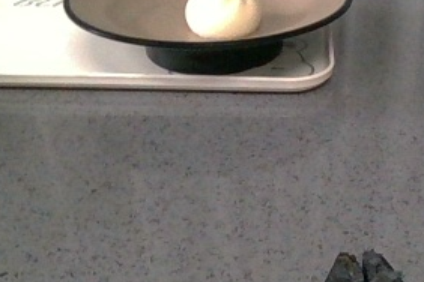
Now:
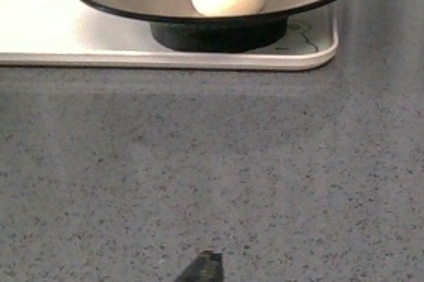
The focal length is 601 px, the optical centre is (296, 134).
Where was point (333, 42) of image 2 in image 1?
[329, 62]
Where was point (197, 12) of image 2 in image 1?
[192, 34]
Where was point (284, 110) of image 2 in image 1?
[280, 135]
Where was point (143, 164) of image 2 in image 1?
[137, 194]
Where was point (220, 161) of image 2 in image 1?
[214, 191]
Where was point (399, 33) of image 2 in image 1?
[395, 50]
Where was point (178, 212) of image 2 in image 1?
[171, 247]
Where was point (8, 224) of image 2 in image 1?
out of view
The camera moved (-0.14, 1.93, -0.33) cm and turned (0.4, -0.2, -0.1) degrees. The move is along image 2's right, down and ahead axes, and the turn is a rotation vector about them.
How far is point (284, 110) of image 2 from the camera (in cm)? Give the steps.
Same point in image 1: (280, 135)
Lens distortion: small
Corrected for the turn = (280, 135) rotated by (-0.4, 0.2, 0.1) degrees = (282, 139)
Parallax in y = 139 − 110 = 29 px
Pixels from centre = 139 − 134 = 5 px
Depth = (focal length × move down − pixels from centre × move ahead) / parallax = (601 × 1.93 − 5 × (-0.33)) / 29 = (1159.93 − (-1.65)) / 29 = 1161.58 / 29 = 40.1 cm
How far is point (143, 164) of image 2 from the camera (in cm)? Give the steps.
Same point in image 1: (137, 194)
Lens distortion: small
Corrected for the turn = (137, 194) rotated by (-0.4, 0.2, 0.1) degrees = (139, 198)
Parallax in y = 198 − 164 = 34 px
Pixels from centre = 198 − 134 = 64 px
Depth = (focal length × move down − pixels from centre × move ahead) / parallax = (601 × 1.93 − 64 × (-0.33)) / 34 = (1159.93 − (-21.12)) / 34 = 1181.05 / 34 = 34.7 cm
